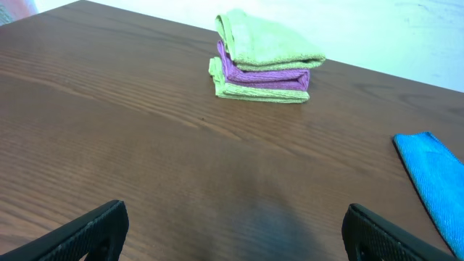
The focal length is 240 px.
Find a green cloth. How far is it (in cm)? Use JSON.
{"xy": [266, 47], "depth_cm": 35.2}
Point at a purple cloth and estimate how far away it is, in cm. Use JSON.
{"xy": [291, 79], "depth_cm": 37.5}
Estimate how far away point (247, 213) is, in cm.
24.8
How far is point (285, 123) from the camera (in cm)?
36.5
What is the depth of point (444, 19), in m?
0.48
